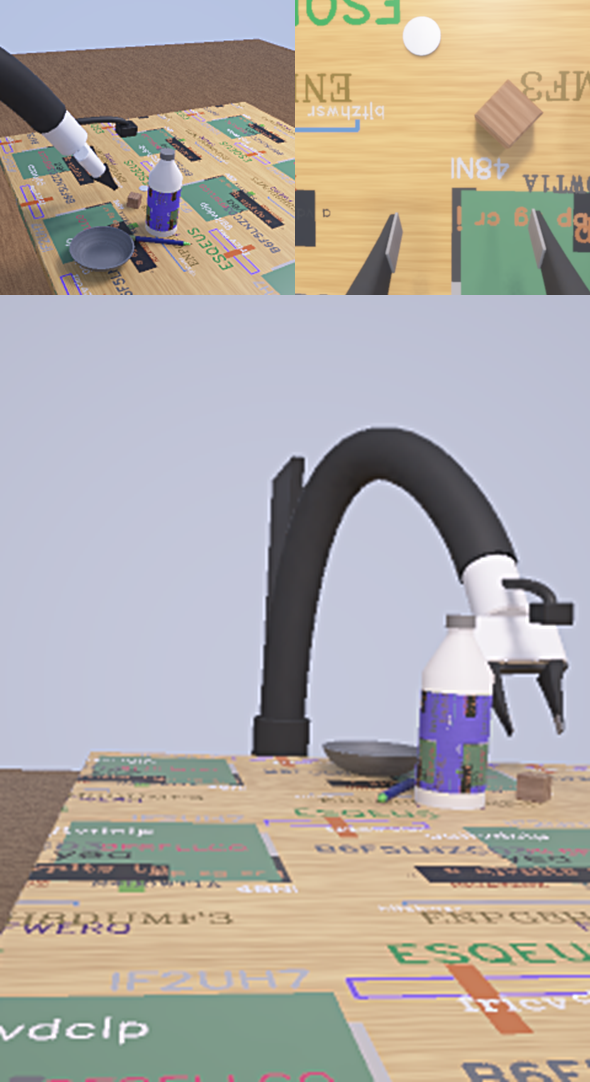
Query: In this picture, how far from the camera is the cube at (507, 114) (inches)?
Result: 5.9 inches
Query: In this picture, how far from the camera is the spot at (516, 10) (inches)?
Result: 6.9 inches
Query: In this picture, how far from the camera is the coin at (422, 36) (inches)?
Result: 7.2 inches
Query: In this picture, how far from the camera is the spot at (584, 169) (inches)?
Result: 6.6 inches
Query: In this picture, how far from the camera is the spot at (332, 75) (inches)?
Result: 7.6 inches
